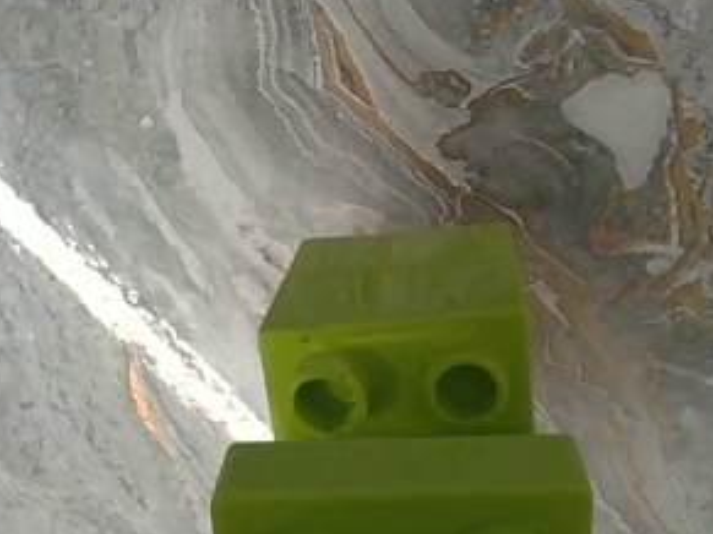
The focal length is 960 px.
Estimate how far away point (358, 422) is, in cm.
10.5
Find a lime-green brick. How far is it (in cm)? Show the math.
Location: (395, 334)
Endpoints: (260, 340), (527, 327)
Span in the image = sqrt((527 - 260)**2 + (340 - 327)**2) = 267 px
Physical span ~ 2.9 cm
Depth = focal length * physical span / span in the image = 960 * 2.9 / 267 = 10.4 cm
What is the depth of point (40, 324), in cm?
19.6
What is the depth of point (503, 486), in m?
0.077
